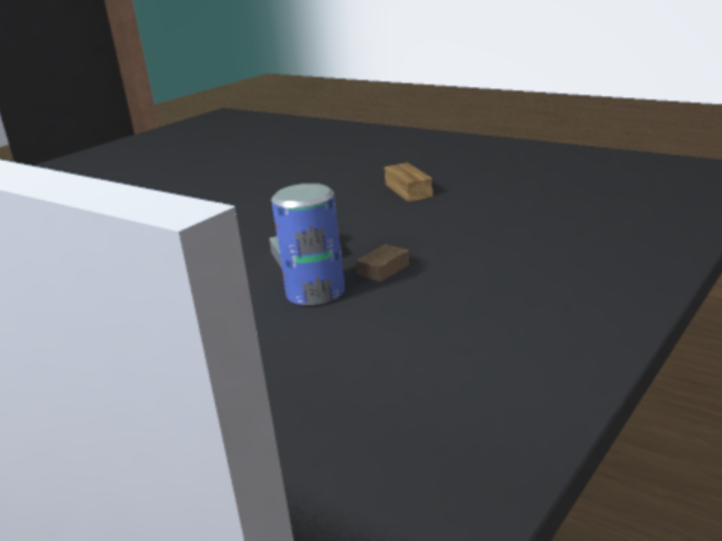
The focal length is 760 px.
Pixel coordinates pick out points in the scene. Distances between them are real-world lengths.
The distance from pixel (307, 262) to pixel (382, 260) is 10.9 cm.
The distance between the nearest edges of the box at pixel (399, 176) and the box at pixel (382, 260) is 20.3 cm.
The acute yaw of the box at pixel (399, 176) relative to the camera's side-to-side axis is 70°.
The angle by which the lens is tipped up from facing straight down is 65°.
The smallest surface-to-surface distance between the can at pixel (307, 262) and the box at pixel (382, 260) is 2.9 cm.
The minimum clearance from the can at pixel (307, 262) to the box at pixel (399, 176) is 27.3 cm.
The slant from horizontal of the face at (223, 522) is 90°.
